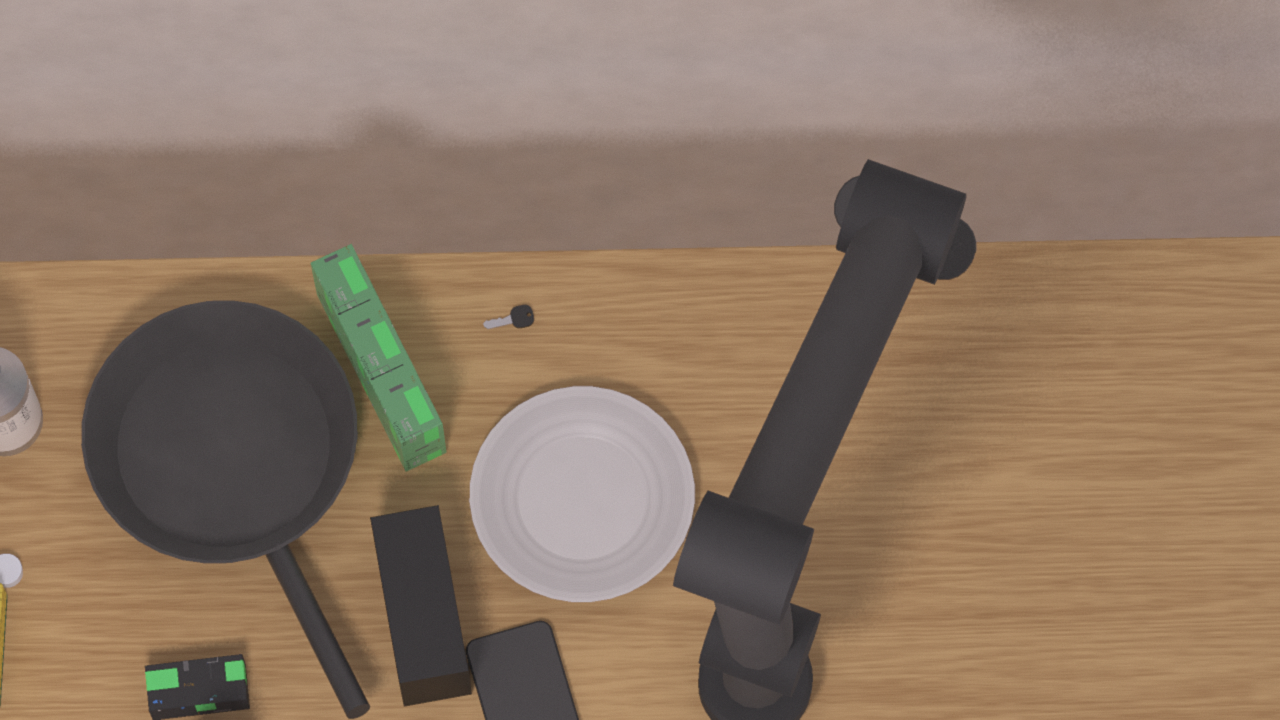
1. For this image, determine the depth of the box at 421,606. Measure in m.
about 3.73 metres
2. Depth estimate for the plate at 582,494, please. Measure in m.
about 3.84 metres
3. If I'm looking through this camera, how far away is the key at 514,318 in m?
about 3.89 metres
4. Depth reading at the pan at 227,447 in m?
about 3.85 metres
